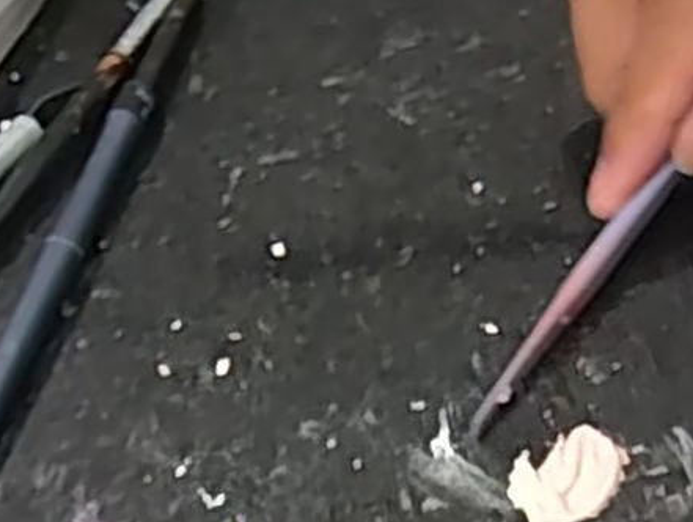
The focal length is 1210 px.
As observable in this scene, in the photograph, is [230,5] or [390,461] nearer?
[390,461]

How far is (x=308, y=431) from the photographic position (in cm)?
23.9

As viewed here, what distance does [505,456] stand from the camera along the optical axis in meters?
0.230

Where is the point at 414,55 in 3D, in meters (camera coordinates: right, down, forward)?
(0.016, -0.050, 0.291)

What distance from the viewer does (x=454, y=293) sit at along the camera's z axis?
0.253m

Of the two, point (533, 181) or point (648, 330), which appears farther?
point (533, 181)

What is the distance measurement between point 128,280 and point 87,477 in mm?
44

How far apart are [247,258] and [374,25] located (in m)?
0.073

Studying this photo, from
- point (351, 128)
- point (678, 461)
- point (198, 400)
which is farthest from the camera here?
point (351, 128)

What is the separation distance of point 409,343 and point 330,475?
0.032 m

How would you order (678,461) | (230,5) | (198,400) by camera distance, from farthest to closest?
1. (230,5)
2. (198,400)
3. (678,461)

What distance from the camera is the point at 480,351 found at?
0.802 feet

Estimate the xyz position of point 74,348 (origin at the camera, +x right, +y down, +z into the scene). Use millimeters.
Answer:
(-55, 18, 258)

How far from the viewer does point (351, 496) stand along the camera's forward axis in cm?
23.1

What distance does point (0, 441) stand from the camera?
0.248 meters

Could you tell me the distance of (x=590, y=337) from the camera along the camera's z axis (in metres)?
0.241

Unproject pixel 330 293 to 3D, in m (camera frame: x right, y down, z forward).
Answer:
(-0.003, 0.007, 0.258)

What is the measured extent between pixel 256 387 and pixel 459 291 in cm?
4.6

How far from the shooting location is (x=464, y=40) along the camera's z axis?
0.292 m

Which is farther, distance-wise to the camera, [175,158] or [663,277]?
[175,158]

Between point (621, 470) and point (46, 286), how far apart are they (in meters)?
0.123

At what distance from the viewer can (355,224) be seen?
267mm
